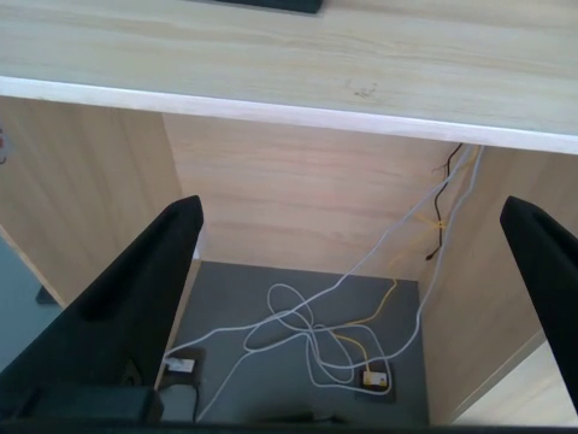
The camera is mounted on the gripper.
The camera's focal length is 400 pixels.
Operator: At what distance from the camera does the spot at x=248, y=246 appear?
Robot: 127.8 cm
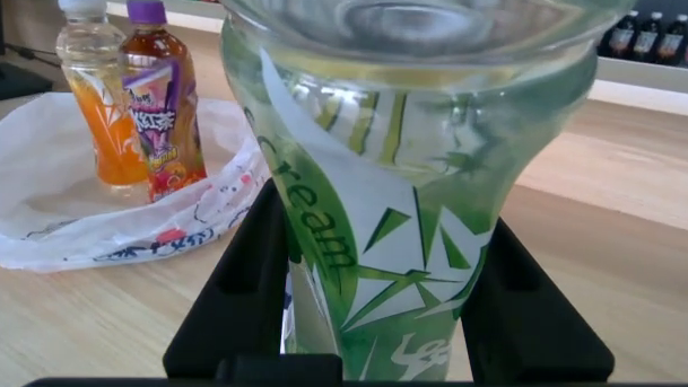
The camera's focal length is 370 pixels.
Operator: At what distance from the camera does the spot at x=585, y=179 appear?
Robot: 48.9 cm
